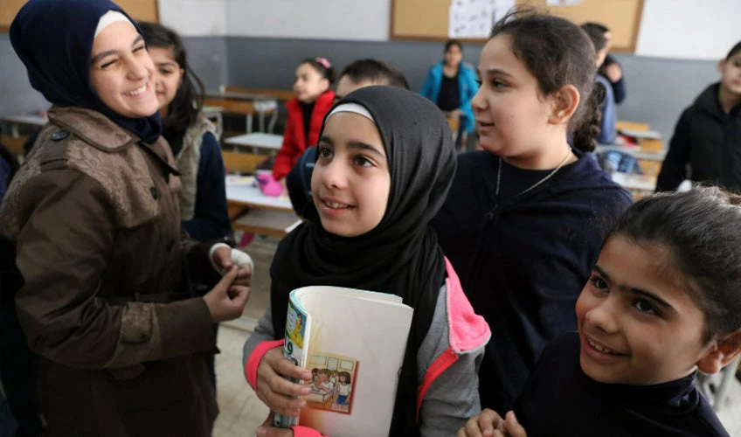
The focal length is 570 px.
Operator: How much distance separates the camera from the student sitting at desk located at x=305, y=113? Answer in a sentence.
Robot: That's 2.65 m.
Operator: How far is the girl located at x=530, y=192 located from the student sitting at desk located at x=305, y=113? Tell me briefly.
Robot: Roughly 1.81 m in a straight line.
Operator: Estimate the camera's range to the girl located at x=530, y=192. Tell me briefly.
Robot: 0.99 m.
